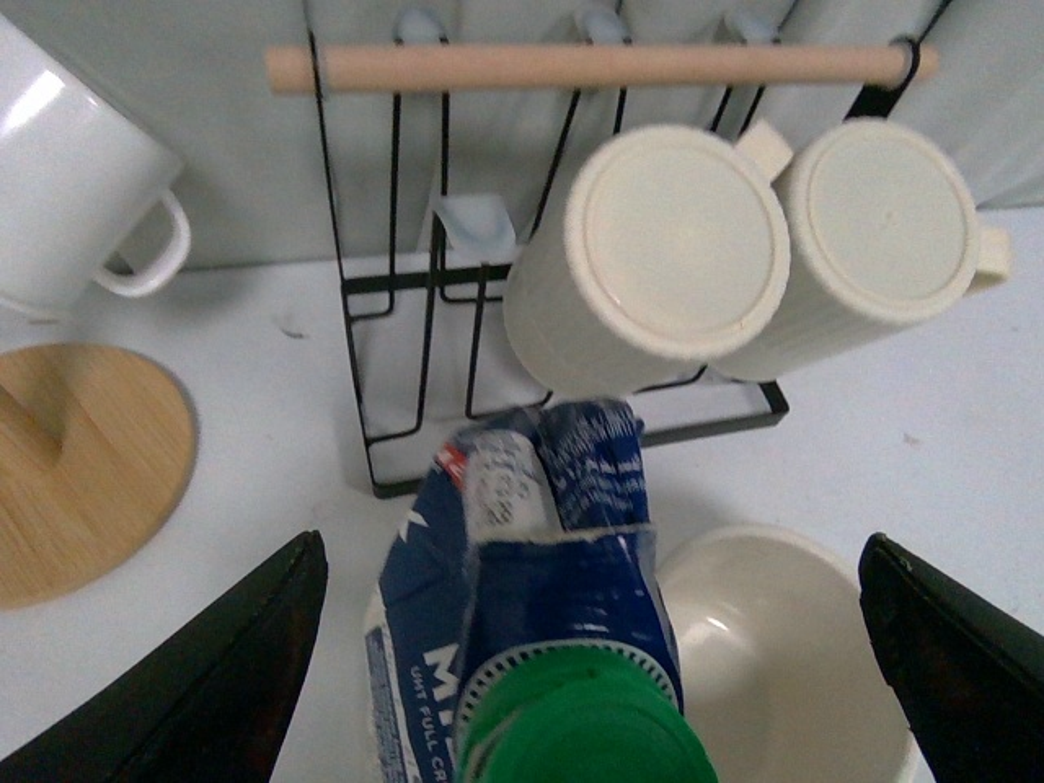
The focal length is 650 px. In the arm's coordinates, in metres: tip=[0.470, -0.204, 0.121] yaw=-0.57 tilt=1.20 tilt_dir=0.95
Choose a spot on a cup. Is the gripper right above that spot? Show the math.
Cup: pixel (82, 172)
Where the gripper would land: (578, 538)
Error right in the picture ≈ -0.135 m
Error up in the picture ≈ 0.124 m
Picture right, in the arm's axes = (cos(yaw), sin(yaw)) = (cos(-0.57), sin(-0.57)) = (0.842, -0.540)
Picture up, in the arm's axes = (-sin(yaw), cos(yaw)) = (0.540, 0.842)
Move = error right × picture right + error up × picture up = -0.135 × (0.842, -0.540) + 0.124 × (0.540, 0.842) = (-0.047, 0.177) m
Goal = tip + move = (0.470, -0.204) + (-0.047, 0.177) = (0.423, -0.027) m
Length of the move = √((-0.047)² + 0.177²) = 0.183 m
Lined up (within 0.02 m)? 0.183 ≥ 0.02, so no
